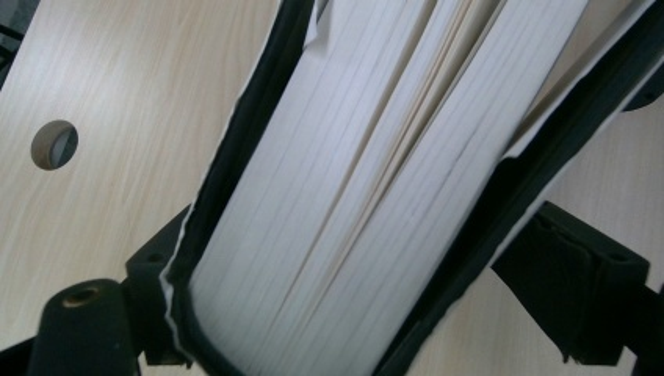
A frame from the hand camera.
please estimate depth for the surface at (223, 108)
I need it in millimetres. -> ~304 millimetres
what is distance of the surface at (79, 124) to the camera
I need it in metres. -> ~0.326 metres
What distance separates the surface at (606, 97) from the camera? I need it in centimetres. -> ~6.6 centimetres
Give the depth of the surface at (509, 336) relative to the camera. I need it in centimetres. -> ~23.7 centimetres
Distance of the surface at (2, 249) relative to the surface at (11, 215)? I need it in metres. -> ~0.032 metres
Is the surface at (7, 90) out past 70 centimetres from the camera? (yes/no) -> no
